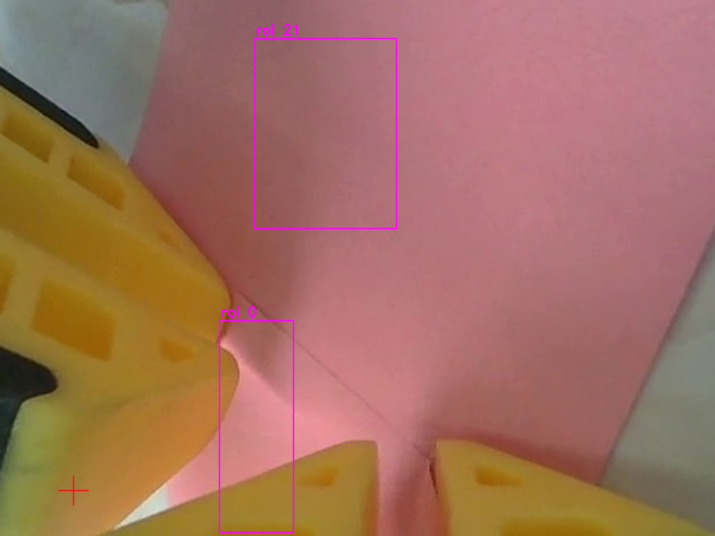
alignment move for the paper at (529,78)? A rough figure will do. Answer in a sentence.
Adjust 0.02 m right and 0.05 m up.
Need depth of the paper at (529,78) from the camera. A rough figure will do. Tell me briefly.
Around 0.09 m.
